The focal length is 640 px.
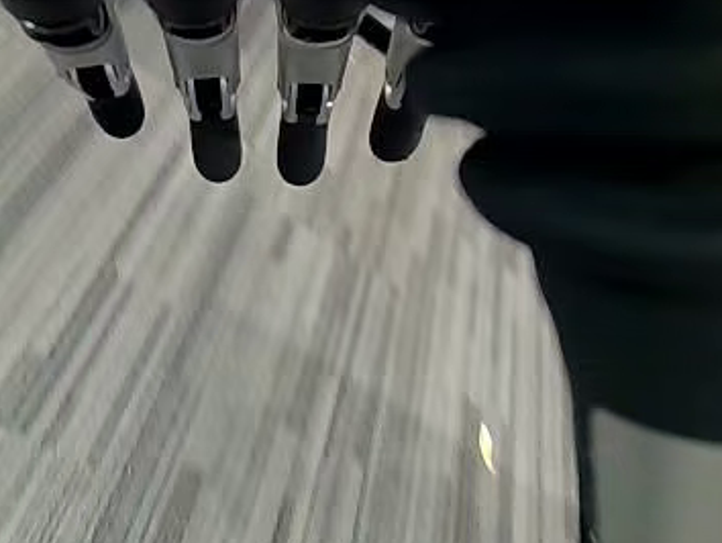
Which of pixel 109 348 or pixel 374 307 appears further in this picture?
pixel 374 307

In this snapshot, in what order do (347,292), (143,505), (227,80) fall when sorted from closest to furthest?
(227,80) → (143,505) → (347,292)

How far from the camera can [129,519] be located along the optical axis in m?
0.586

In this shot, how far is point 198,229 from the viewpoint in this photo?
2.529 ft

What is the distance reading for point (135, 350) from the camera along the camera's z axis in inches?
25.80

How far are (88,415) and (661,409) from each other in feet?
2.004

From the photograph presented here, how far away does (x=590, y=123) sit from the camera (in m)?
0.063

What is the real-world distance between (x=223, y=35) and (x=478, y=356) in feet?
3.078

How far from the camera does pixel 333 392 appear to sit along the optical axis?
81.5 cm

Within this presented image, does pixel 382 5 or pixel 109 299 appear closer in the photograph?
pixel 382 5

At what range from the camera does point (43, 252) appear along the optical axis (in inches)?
24.78

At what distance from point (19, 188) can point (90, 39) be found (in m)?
0.616

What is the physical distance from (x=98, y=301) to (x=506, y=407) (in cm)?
64.0

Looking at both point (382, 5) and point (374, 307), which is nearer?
point (382, 5)

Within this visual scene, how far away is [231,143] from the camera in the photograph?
0.536 feet

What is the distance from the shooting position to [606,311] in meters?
0.075

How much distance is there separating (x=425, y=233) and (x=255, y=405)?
0.448 metres

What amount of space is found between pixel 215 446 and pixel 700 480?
2.115ft

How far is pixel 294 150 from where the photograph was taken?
0.555 ft

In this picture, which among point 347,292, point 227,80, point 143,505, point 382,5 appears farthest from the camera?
point 347,292

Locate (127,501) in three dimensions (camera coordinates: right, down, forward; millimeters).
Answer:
(-224, 220, 592)

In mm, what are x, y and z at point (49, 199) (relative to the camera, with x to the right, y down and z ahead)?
(-342, -79, 656)

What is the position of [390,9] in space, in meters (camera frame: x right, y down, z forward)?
(0.003, -0.027, 0.065)
